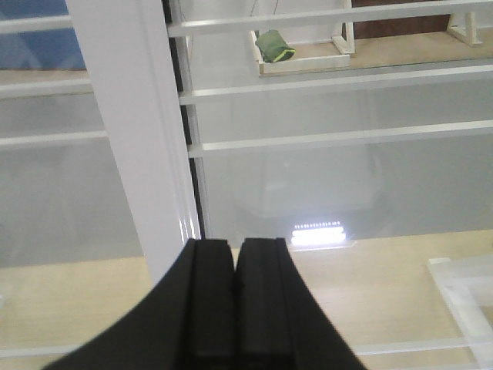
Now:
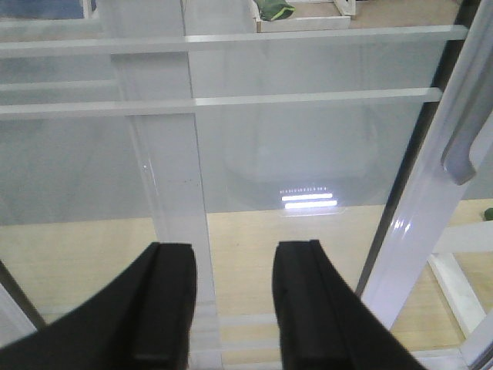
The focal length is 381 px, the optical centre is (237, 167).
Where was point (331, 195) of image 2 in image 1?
[341, 228]
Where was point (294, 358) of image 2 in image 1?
on the gripper
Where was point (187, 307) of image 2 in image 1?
on the gripper
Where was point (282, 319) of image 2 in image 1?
on the gripper
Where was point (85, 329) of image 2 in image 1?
on the gripper
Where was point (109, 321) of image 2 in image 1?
on the gripper
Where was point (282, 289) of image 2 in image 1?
on the gripper
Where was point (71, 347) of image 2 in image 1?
on the gripper
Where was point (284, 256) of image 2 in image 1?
on the gripper
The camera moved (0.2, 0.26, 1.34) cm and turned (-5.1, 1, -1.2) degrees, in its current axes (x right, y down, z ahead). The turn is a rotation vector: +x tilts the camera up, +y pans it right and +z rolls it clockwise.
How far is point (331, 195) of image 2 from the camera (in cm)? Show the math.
In image 1: (341, 228)
Lens distortion: small
Without the rotation = (341, 228) rotated by (5.1, -1, 1.2) degrees = (332, 195)
Disparity in x = 332 - 331 = 1 px, too small to triangulate
Depth by eye ≈ 51.4 cm
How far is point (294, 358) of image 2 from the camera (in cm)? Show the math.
In image 1: it moves with the camera, so can't triangulate
Depth by eye ≈ 7.5 cm
